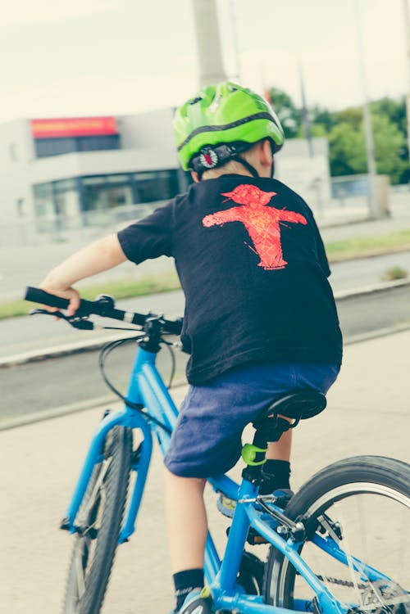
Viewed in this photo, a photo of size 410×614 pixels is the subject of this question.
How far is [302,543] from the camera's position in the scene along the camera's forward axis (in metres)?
2.45

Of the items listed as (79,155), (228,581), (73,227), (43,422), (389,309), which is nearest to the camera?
(228,581)

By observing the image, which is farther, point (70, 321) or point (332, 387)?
point (332, 387)

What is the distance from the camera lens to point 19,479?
5031mm

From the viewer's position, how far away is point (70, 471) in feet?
16.6

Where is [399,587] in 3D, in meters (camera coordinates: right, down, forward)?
(0.46, 0.67, 2.28)

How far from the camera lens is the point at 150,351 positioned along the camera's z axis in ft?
9.75

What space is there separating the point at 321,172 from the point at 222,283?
36.4 metres

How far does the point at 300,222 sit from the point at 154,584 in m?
1.65

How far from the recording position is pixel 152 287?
57.4 ft

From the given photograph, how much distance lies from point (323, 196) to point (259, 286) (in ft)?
138

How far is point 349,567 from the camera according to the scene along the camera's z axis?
93.4 inches

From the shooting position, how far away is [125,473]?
2822mm

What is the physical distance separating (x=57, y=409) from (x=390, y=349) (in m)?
2.91

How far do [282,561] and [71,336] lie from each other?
9.23 m

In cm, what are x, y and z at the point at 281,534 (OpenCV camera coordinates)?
(20, 59, 247)

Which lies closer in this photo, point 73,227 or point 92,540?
point 92,540

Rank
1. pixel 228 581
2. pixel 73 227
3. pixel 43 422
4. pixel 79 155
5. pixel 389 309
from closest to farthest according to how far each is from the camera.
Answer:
pixel 228 581, pixel 43 422, pixel 389 309, pixel 73 227, pixel 79 155

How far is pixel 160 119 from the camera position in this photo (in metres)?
64.0

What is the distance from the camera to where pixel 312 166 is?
3672 centimetres

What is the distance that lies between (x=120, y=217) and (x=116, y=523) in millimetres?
37090

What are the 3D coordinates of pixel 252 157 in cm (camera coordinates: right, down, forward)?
(14, -43, 278)

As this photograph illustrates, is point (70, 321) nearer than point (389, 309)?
Yes
